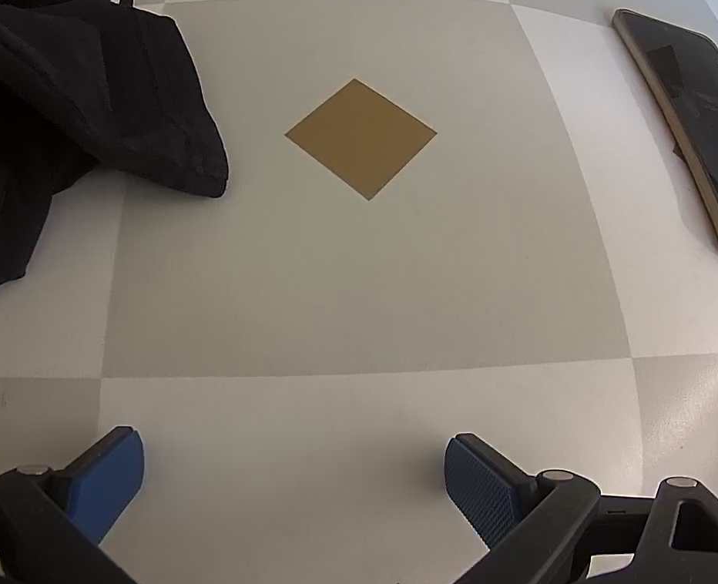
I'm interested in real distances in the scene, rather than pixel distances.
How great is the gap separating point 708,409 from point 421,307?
115 millimetres

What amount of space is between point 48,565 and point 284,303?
0.127m

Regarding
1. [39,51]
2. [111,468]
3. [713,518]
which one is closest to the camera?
[713,518]

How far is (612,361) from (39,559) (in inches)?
6.99

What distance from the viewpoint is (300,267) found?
0.187 m

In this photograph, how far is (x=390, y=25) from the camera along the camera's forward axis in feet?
0.811

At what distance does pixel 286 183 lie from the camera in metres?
0.201

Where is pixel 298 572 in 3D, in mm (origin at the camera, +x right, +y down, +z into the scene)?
(-15, 77, 144)

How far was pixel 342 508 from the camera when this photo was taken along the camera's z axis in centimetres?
15.4

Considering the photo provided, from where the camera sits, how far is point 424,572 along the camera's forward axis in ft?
0.486

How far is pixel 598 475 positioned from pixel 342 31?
0.209 metres

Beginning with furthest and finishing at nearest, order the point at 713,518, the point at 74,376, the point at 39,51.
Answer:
the point at 74,376 → the point at 39,51 → the point at 713,518

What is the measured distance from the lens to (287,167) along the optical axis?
205 millimetres

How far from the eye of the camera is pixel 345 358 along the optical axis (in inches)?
6.86

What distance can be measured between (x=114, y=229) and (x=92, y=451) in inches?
3.93

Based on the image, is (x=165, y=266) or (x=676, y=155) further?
(x=676, y=155)

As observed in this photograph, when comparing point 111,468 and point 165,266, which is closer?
point 111,468

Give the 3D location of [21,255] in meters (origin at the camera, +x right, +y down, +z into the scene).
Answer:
(-0.111, -0.013, 0.167)

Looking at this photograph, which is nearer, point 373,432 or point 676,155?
point 373,432

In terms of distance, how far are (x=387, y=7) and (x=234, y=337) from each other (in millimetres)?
180

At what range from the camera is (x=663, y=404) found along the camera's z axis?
0.178 meters

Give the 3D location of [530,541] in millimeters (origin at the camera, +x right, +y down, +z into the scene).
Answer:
(25, 34, 72)

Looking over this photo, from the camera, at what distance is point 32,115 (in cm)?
15.0
